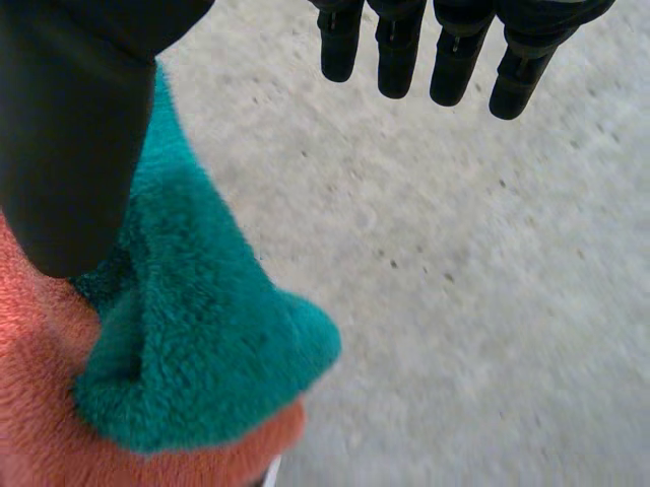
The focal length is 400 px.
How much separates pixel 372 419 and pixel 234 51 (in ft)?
1.75

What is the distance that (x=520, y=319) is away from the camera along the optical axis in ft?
1.73

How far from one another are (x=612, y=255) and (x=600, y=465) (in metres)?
0.28

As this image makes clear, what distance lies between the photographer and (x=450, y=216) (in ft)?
1.75

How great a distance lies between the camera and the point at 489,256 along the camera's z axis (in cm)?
52.9

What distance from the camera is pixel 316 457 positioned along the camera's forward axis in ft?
1.76

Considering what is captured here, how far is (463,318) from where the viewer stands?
52.9cm

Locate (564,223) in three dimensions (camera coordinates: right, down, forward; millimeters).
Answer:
(321, -22, 525)

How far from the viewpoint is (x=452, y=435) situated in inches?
20.79

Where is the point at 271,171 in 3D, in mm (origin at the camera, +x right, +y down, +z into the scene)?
(-67, -92, 543)

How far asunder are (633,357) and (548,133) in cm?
31.5

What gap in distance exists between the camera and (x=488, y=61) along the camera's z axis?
53.3 cm

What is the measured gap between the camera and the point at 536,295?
0.53 metres

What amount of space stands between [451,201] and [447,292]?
12.2 centimetres

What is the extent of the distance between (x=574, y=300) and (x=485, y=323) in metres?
0.12

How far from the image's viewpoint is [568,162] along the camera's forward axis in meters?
0.53

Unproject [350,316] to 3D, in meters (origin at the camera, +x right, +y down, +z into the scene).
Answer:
(0.039, 0.101, 0.536)

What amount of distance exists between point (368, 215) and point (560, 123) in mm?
283
